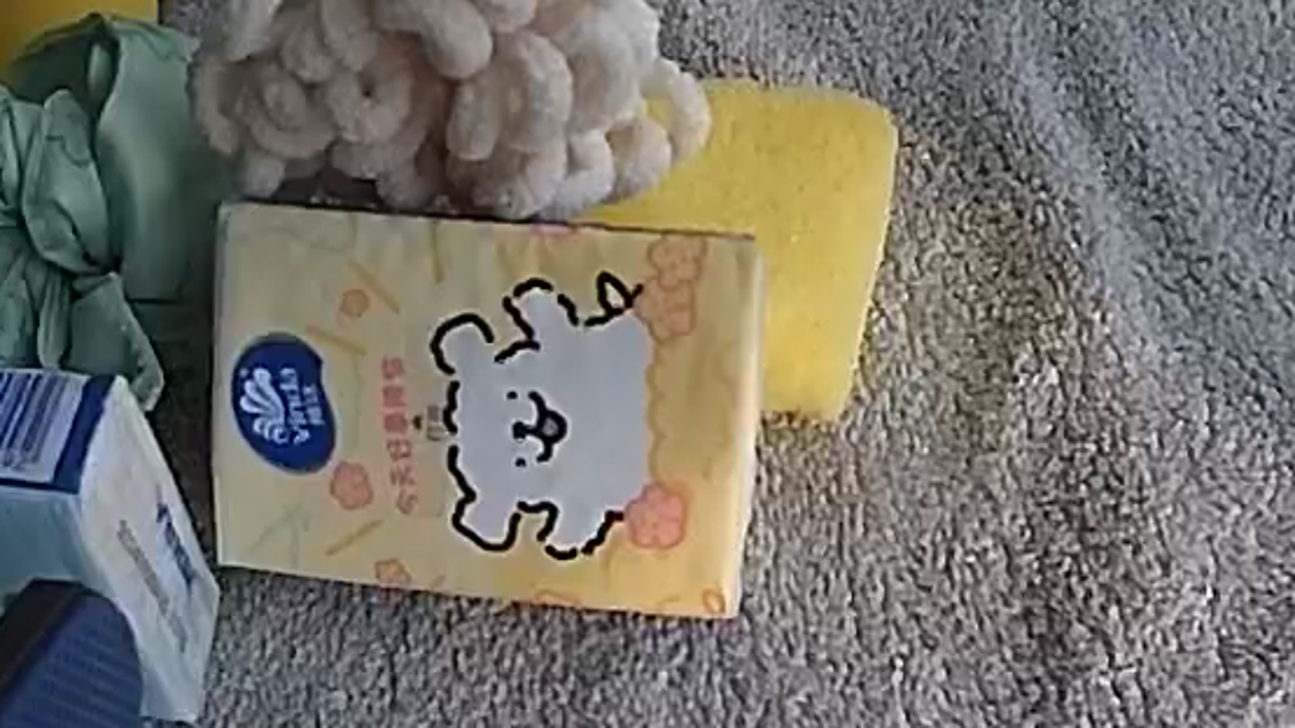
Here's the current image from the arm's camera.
The yellow tissue pack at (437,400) gets reached by a sideways scan starting at the image centre if the scan goes which way, left or right? left
To get the yellow tissue pack more centred, should the arm rotate the camera a bit left? yes
Would it be wrong to say the green scrunchie is in the right half of the picture? yes
After applying np.flipud to the image, which would appear lower, the green scrunchie or the yellow tissue pack? the green scrunchie
Would taping a card over the right half of the image leave the green scrunchie mostly uncovered? yes
If the photo is cropped starting at the lower edge, would the green scrunchie be removed before the yellow tissue pack? no
